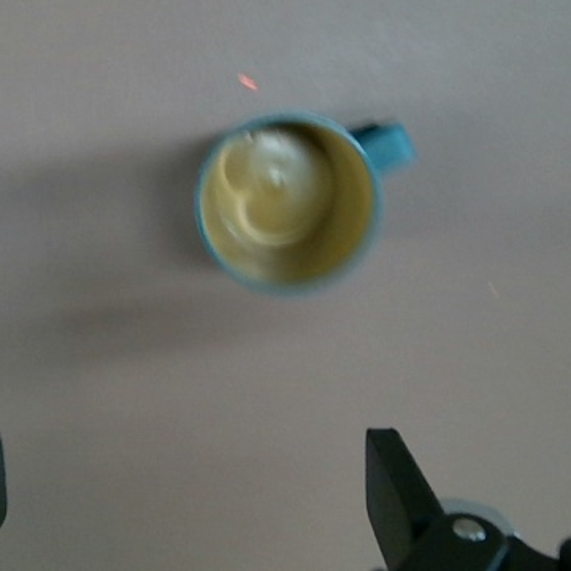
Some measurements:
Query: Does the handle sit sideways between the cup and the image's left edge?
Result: no
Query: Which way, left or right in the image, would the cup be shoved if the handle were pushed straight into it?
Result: left
